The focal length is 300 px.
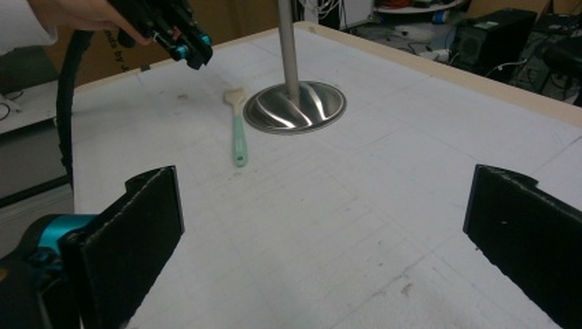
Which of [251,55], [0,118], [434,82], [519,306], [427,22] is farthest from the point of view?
[427,22]

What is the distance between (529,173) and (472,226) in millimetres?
264

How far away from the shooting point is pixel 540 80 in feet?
4.577

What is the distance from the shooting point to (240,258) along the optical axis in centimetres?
24.5

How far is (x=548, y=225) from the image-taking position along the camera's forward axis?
0.063 m

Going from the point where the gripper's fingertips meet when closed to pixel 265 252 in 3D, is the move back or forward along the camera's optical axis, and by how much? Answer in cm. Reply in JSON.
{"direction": "forward", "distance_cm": 13.4}

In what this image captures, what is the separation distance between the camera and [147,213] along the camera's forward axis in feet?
0.234

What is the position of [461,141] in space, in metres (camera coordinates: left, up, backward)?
(-0.189, 0.024, -0.329)

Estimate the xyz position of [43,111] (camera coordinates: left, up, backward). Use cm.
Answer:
(149.7, 31.5, -178.7)

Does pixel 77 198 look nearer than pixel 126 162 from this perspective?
Yes

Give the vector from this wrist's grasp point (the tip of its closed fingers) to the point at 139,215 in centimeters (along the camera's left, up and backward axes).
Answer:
(4.4, -0.5, 4.4)

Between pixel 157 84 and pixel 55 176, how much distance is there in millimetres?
1209

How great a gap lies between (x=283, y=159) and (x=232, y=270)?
5.52 inches

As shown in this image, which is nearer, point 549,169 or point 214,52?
point 549,169

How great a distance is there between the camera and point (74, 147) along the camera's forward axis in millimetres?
406

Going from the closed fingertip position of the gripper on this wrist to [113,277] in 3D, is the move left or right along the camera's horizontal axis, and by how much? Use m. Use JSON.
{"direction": "left", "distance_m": 0.044}

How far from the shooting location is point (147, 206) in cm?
7.2

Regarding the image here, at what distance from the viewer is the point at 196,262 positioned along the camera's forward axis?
24.6 cm

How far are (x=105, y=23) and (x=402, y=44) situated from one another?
7.546ft

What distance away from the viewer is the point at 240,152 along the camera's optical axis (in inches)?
13.64

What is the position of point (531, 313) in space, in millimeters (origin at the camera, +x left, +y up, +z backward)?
(-154, -96, -190)

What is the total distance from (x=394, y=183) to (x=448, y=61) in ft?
5.363

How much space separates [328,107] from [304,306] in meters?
0.267

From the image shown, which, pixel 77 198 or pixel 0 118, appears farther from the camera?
pixel 0 118

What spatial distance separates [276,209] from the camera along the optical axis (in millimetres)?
282

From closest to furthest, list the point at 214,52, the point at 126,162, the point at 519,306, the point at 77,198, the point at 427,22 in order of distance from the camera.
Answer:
the point at 519,306
the point at 77,198
the point at 126,162
the point at 214,52
the point at 427,22

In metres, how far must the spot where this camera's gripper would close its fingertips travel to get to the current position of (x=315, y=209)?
0.169
